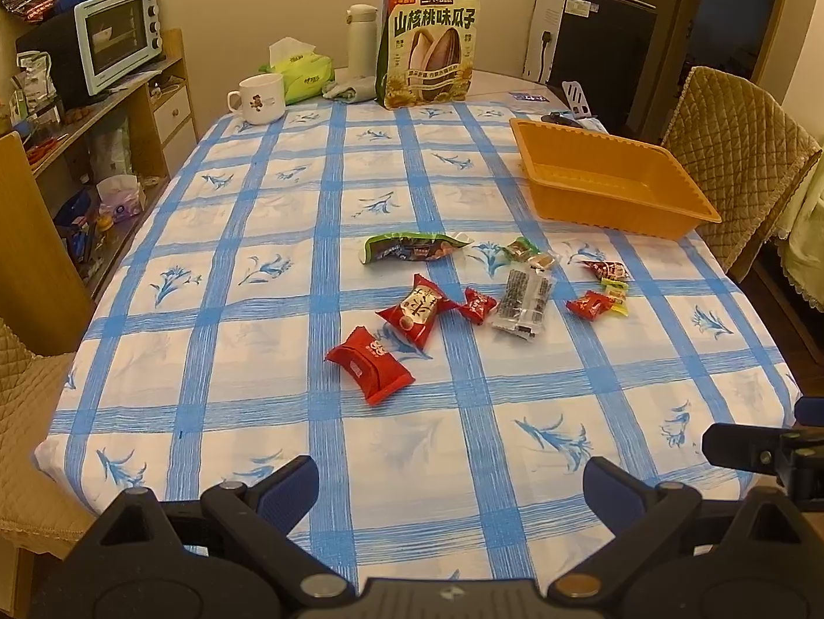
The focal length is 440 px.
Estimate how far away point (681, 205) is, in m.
0.555
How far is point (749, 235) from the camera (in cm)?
83.2
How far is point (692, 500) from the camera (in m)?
0.081
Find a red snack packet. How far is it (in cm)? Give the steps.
Location: (376, 371)
Edges: (344, 341), (393, 393)
Span in pixels = √((393 - 344)² + (393 - 341)²) = 71 px
Actual span ≈ 5.8 cm
Depth = focal length × actual span / span in pixels = 440 × 5.8 / 71 = 35.9 cm
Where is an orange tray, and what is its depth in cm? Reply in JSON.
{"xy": [587, 177], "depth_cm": 61.8}
